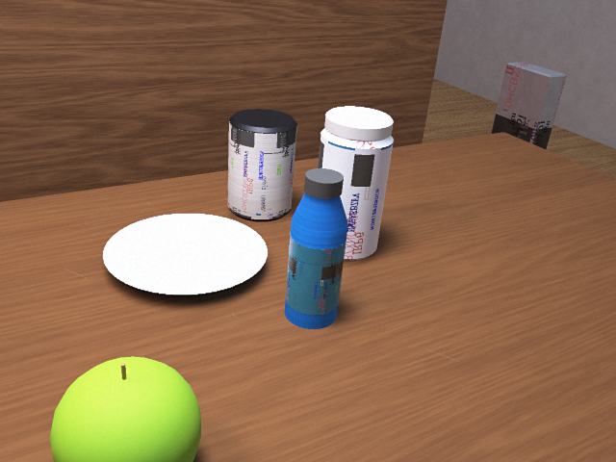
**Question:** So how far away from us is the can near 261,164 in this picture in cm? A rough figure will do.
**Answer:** 64 centimeters.

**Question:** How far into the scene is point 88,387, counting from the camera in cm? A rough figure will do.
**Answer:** 33 centimeters.

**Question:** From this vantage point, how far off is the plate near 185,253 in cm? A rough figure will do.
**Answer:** 59 centimeters.

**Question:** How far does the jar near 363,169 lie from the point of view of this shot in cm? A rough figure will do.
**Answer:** 56 centimeters.

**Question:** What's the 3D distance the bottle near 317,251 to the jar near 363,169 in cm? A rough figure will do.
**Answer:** 12 centimeters.

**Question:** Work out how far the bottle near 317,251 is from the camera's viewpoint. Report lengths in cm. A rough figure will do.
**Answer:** 47 centimeters.

